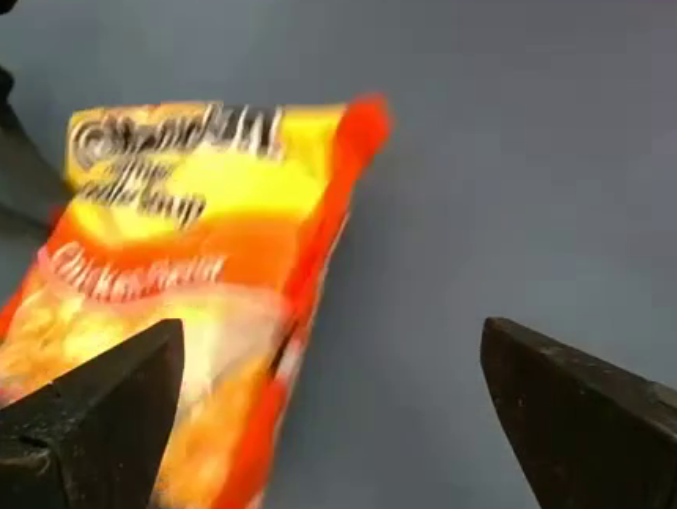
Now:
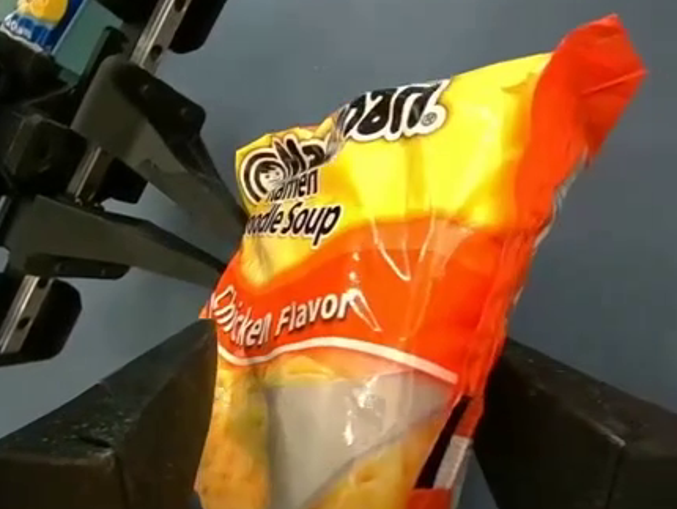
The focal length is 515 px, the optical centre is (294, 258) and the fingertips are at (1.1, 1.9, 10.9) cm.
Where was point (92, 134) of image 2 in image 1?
out of view
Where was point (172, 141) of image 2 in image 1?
out of view
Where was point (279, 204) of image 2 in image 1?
[125, 178]
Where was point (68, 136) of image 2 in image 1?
out of view
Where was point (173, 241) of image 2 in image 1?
out of view
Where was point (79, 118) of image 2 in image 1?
out of view
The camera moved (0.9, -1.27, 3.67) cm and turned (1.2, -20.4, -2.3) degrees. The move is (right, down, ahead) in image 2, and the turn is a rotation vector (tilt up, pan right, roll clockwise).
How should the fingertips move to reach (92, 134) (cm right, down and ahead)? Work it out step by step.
Same point in image 1: out of view, so can't triangulate
Depth ≈ 16.9 cm
Right of the camera = (x − centre x) × depth / focal length = (92 − 294) × 16.9 / 515 = -6.6 cm
Down from the camera = (y − centre y) × depth / focal length = (134 − 258) × 16.9 / 515 = -4.1 cm
From the fingertips = (right, down, depth) − fingertips = (-6.6, -4.1, 16.9) − (1.1, 1.9, 10.9) = (-7.7, -6.0, 6.0) cm
Would the fingertips close on that exact spot? no
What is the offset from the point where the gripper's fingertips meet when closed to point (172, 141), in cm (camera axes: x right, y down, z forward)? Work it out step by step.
Same point in image 1: out of view, so can't triangulate
Depth ≈ 16.9 cm
Right of the camera = (x − centre x) × depth / focal length = (172 − 294) × 16.9 / 515 = -4.0 cm
Down from the camera = (y − centre y) × depth / focal length = (141 − 258) × 16.9 / 515 = -3.8 cm
From the fingertips = (right, down, depth) − fingertips = (-4.0, -3.8, 16.9) − (1.1, 1.9, 10.9) = (-5.1, -5.7, 6.0) cm
Would the fingertips close on that exact spot? no
